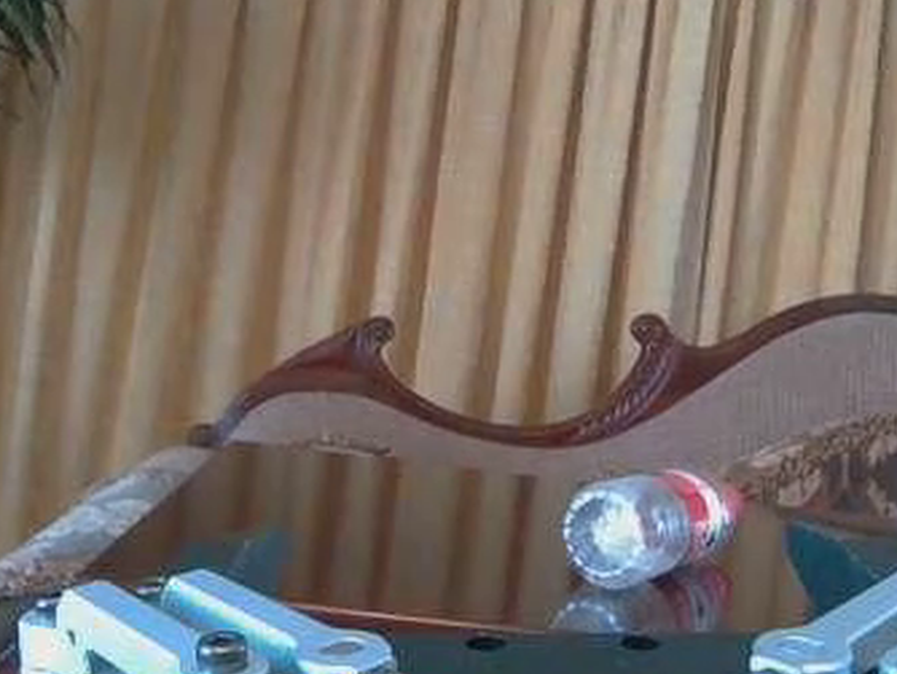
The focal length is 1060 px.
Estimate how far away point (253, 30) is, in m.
2.65
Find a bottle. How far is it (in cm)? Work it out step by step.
Position in the image: (632, 527)
Edges: (643, 475), (663, 572)
Size in the image = √((663 - 643)² + (572 - 475)²) = 99 px
Physical size ≈ 5.9 cm
Depth = focal length × physical size / size in the image = 1060 × 5.9 / 99 = 63.2 cm
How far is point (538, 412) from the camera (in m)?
2.70
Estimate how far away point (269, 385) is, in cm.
208.6
